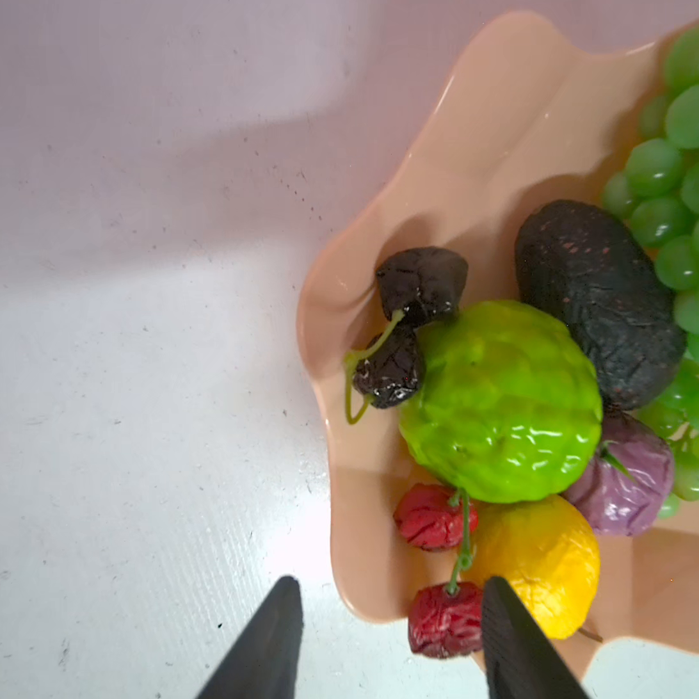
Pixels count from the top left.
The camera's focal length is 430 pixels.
Pushing the bumpy lime-green ball at pixel (500, 422) in a straight line until it touches the purple ball at pixel (619, 502): which way does the bumpy lime-green ball at pixel (500, 422) travel in the camera's view, right or left?
=> right
Where would the purple ball at pixel (619, 502) land, top or bottom, once the image is given a quarter-turn clockwise?
=> bottom
Going from the bottom of the image toward the top, which do you get to later: the dark avocado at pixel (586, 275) or the bumpy lime-green ball at pixel (500, 422)?
=> the dark avocado
